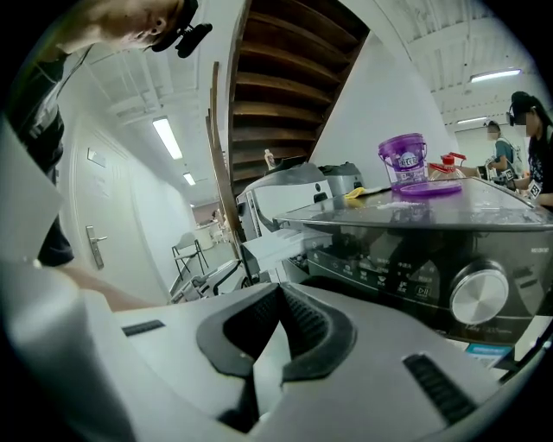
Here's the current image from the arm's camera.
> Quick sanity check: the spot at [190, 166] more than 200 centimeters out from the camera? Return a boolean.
True
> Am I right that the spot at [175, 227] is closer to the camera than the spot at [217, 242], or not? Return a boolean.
True
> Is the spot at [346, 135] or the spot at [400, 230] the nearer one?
spot at [400, 230]
